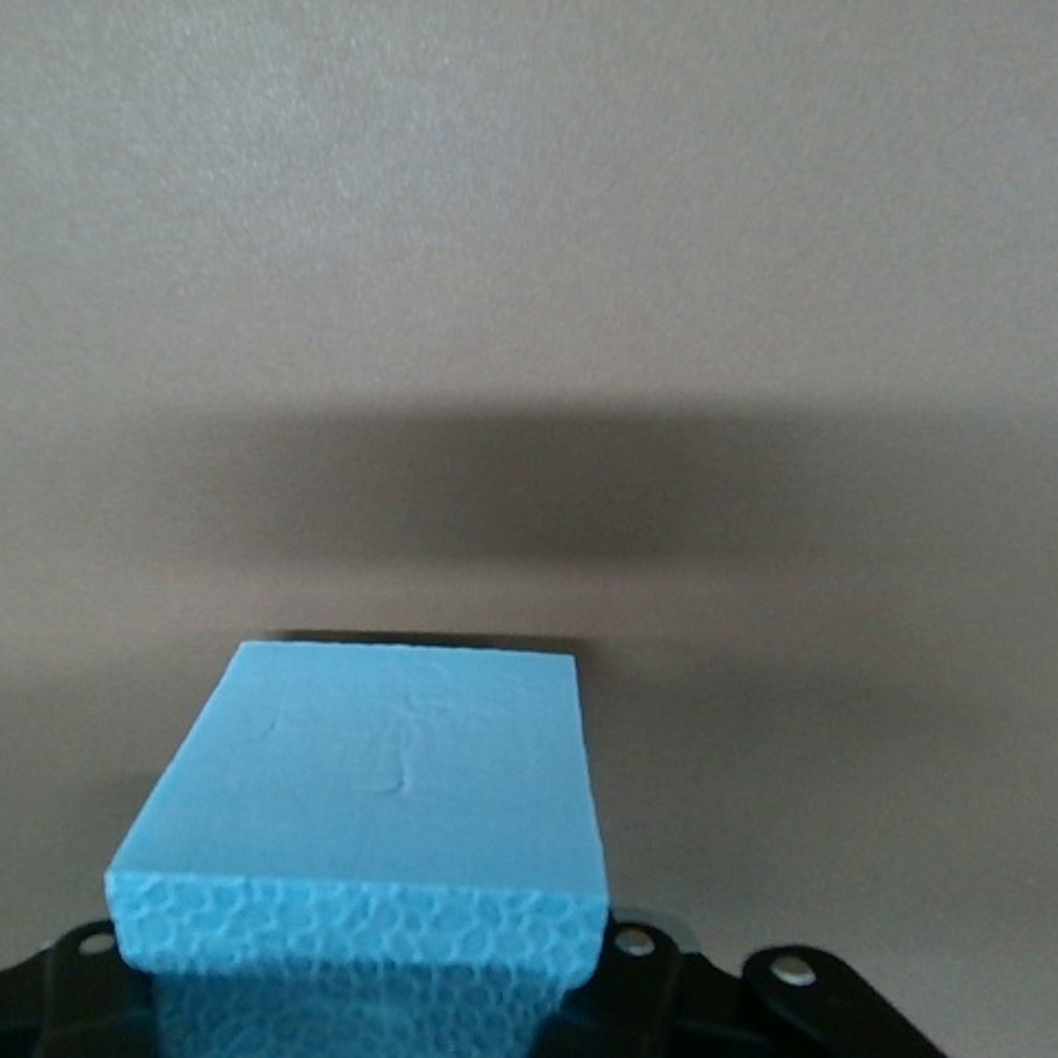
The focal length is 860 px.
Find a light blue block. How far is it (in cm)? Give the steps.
Position in the image: (364, 814)
Endpoints: (144, 807), (593, 820)
Size in pixels = sqrt((593 - 144)^2 + (820 - 807)^2) = 449 px
True size: about 5.9 cm
Depth = focal length * true size / size in pixels = 860 * 5.9 / 449 = 11.3 cm
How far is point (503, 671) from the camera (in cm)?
15.5
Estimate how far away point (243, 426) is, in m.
0.16
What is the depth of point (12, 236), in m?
0.15
